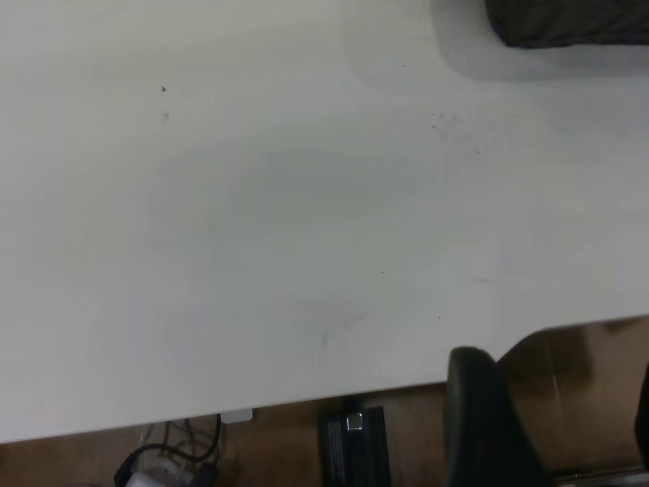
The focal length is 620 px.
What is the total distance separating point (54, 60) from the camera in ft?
1.489

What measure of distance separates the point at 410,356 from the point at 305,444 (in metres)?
0.753

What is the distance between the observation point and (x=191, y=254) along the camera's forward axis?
0.417m

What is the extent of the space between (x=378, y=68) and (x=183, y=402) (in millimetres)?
269

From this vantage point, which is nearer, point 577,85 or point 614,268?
point 614,268

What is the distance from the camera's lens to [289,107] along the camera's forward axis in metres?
0.446

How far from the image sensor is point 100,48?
45.7 centimetres

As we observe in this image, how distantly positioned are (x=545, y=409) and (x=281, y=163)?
862 millimetres

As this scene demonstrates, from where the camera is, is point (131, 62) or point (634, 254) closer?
point (634, 254)

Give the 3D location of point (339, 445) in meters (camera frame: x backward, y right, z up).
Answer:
(-1.067, 0.013, -0.334)

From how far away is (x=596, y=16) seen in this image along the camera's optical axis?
1.314ft

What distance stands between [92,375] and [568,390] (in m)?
0.934

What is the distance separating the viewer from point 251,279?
1.355ft

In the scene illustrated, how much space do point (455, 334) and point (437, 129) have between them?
146 millimetres

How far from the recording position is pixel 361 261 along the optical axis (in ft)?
1.367

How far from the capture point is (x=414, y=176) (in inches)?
17.04

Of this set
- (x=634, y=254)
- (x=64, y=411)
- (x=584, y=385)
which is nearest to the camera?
(x=64, y=411)

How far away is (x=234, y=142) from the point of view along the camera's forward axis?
1.438 feet

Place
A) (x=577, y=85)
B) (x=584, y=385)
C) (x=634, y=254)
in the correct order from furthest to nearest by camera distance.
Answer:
(x=584, y=385), (x=577, y=85), (x=634, y=254)

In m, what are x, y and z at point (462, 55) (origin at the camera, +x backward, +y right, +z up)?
(-0.457, 0.096, 0.143)

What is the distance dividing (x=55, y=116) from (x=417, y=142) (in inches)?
10.08

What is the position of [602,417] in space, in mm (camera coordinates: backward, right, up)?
(-1106, 478, -294)
